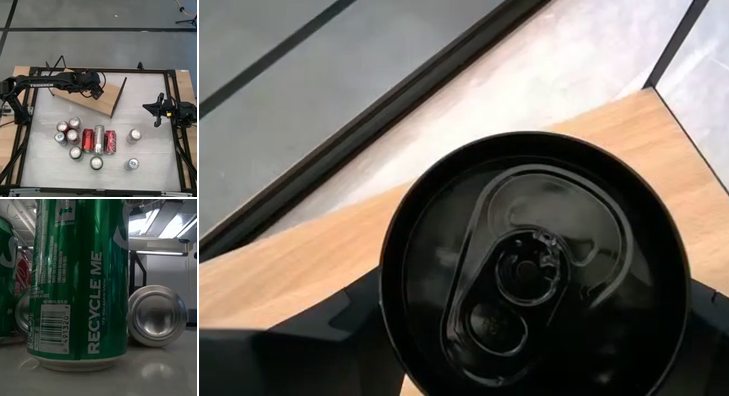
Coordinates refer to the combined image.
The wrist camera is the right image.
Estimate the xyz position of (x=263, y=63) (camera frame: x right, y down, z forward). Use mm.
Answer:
(-852, -575, 1516)

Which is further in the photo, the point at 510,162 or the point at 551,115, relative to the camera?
the point at 551,115

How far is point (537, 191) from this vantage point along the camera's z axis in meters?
0.072

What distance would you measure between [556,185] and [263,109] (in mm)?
1620

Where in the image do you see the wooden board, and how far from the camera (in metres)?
(275, 264), 0.250 metres

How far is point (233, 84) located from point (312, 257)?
1.606m

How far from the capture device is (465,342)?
6.7 cm

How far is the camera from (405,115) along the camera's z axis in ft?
1.096

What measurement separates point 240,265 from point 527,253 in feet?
0.837

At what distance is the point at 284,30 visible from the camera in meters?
1.559

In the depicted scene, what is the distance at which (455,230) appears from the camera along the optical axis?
0.074m

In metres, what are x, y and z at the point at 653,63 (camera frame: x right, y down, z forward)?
(0.171, -0.122, 0.320)

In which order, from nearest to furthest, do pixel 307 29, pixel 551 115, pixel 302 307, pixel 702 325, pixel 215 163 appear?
pixel 702 325 < pixel 302 307 < pixel 551 115 < pixel 215 163 < pixel 307 29

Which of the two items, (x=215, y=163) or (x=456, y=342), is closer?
(x=456, y=342)

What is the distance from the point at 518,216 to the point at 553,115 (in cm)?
26.4

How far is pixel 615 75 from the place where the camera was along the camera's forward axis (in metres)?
0.321

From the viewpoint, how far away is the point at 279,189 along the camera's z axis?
1.027 ft

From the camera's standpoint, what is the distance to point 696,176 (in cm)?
23.2
